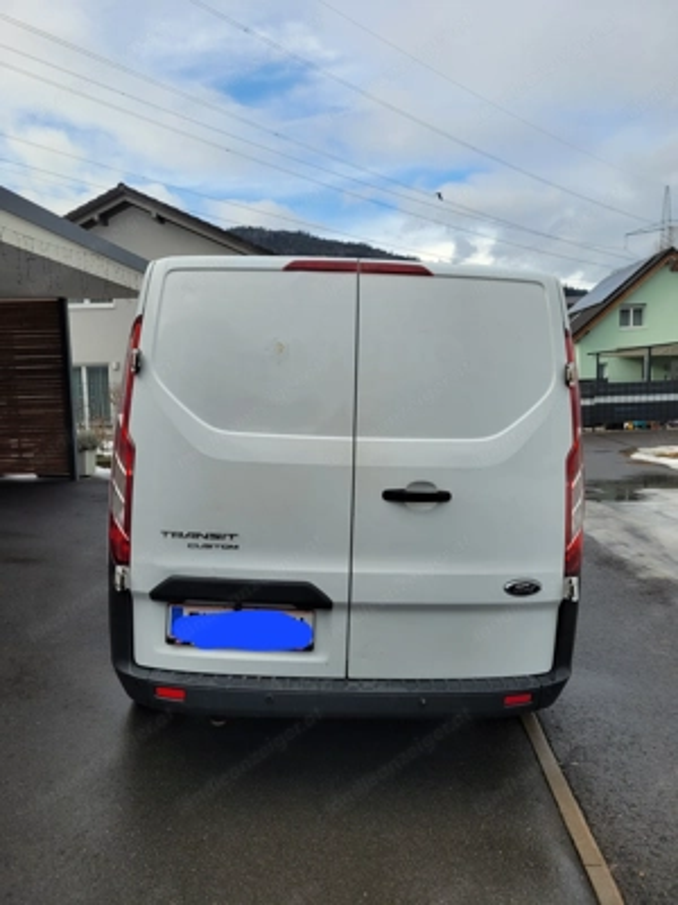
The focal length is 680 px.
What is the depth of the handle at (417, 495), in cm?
242.8
